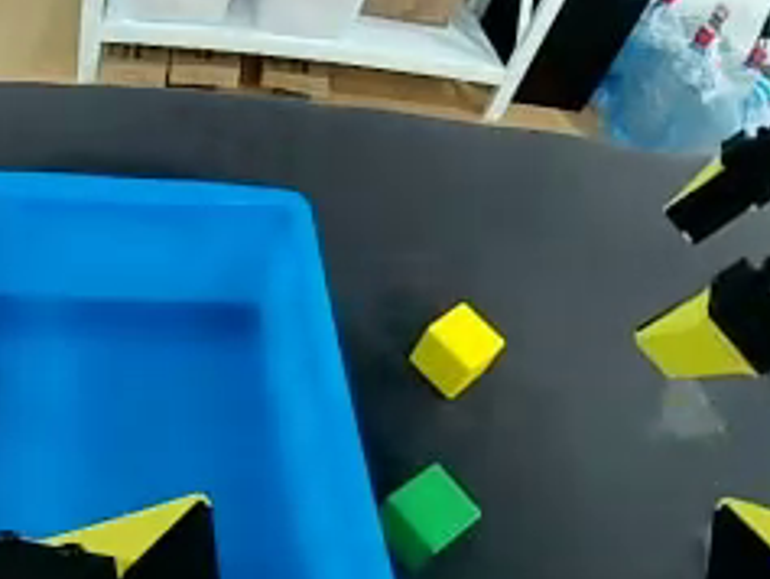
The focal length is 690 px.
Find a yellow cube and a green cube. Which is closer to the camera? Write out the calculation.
Yellow cube: pixel (462, 343), depth ~ 33.0 cm
Green cube: pixel (423, 512), depth ~ 26.8 cm
Comparison: 26.8 < 33.0
Answer: green cube
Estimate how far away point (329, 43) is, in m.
1.590
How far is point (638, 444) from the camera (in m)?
0.370
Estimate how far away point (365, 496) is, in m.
0.216
